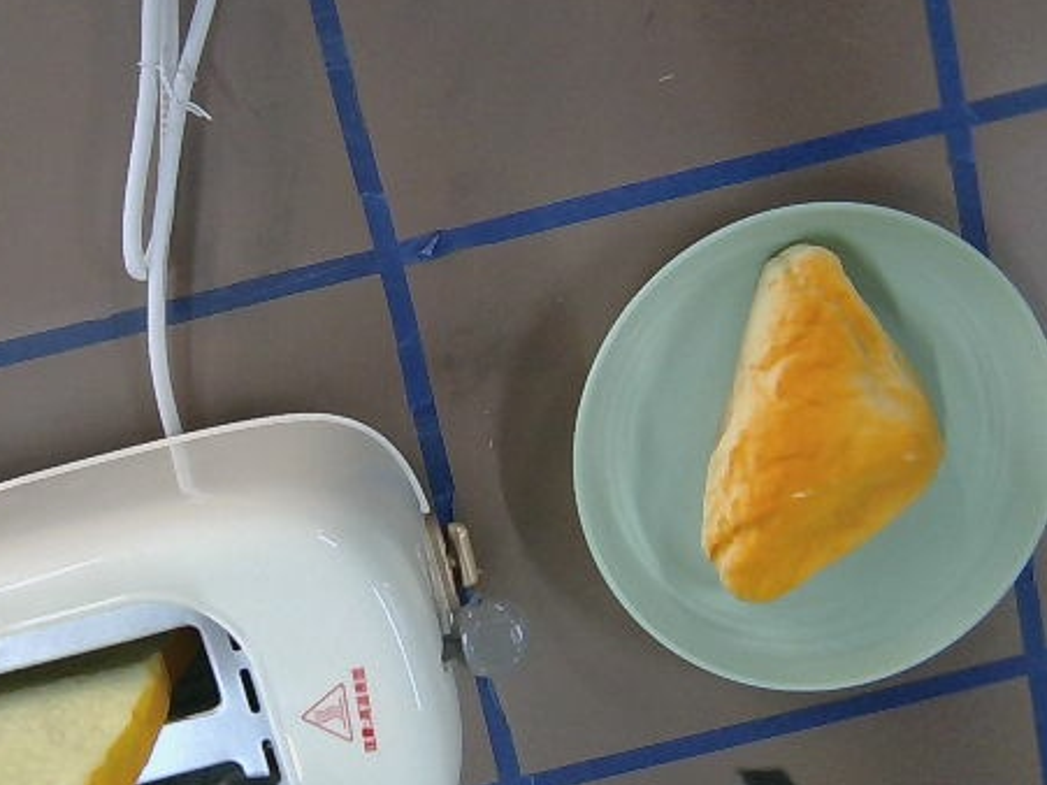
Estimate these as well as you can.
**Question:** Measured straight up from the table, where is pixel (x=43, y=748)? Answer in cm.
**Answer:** 18.6 centimetres

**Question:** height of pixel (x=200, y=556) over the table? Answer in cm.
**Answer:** 16.0 centimetres

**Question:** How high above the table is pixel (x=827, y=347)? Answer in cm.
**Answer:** 4.3 centimetres

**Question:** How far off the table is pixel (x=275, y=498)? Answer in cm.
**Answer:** 14.4 centimetres

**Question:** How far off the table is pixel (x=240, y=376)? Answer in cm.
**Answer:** 0.0 centimetres

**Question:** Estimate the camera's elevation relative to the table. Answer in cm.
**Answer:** 44.6 centimetres

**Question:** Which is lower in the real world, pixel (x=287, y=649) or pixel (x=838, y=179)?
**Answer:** pixel (x=838, y=179)

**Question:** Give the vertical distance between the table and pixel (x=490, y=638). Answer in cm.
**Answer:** 13.9 centimetres

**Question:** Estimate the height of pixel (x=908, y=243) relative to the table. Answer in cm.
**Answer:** 1.8 centimetres

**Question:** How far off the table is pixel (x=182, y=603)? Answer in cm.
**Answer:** 16.3 centimetres

